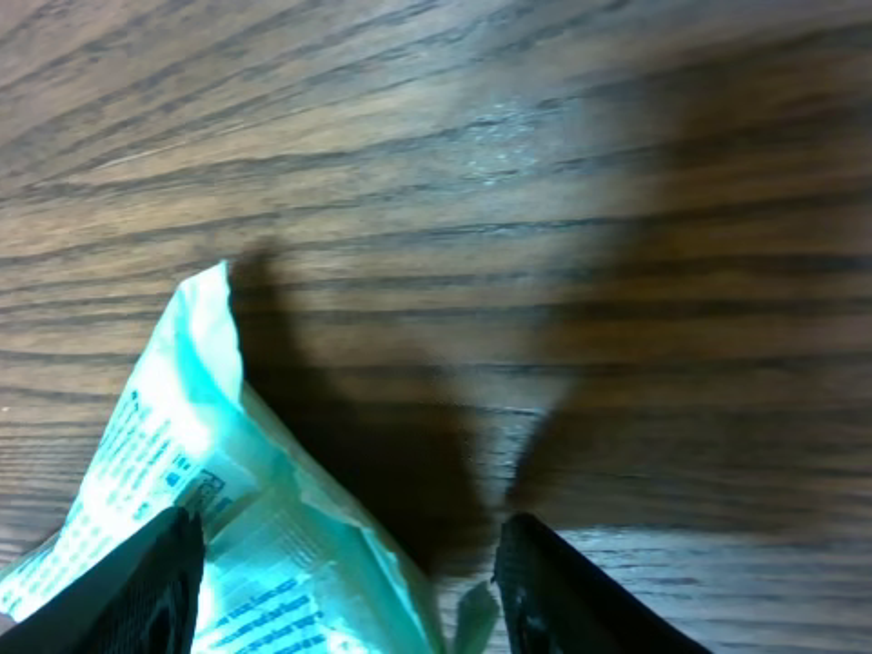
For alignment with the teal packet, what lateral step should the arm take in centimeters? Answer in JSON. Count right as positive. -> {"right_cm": -0.6}
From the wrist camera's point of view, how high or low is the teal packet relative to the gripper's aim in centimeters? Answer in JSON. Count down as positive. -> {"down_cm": 0.7}
